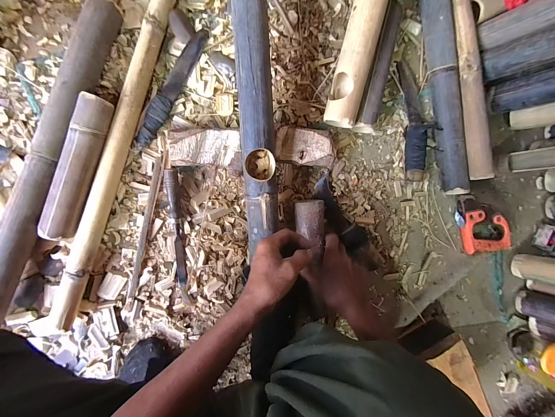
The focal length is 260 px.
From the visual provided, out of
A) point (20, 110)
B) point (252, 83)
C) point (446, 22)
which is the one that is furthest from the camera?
point (446, 22)

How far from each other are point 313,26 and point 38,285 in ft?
2.540

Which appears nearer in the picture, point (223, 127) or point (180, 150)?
point (180, 150)

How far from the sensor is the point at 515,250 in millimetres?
669

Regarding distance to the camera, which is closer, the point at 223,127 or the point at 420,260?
the point at 223,127

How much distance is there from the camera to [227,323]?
329mm

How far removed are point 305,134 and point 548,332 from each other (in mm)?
769

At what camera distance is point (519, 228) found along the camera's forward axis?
2.222ft

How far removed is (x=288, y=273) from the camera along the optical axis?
1.186ft

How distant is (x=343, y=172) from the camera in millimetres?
600

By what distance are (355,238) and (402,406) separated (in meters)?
0.438

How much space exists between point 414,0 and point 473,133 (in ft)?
1.104

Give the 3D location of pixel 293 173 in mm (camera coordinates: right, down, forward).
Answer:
(36, -77, 576)

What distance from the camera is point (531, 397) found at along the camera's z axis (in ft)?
2.314

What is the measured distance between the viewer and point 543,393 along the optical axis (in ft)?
2.273

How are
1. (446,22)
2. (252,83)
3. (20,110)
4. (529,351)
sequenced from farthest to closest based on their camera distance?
(529,351) > (446,22) > (20,110) > (252,83)

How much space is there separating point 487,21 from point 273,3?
46.2 cm

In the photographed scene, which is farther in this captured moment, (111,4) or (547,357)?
(547,357)

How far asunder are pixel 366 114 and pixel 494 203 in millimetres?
403

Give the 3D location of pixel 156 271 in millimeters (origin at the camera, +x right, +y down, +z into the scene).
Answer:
(-253, 132, 544)

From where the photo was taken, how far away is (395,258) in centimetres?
62.7

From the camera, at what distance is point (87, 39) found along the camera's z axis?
448 millimetres

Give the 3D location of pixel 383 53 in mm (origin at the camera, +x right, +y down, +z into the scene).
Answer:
(216, -314, 528)
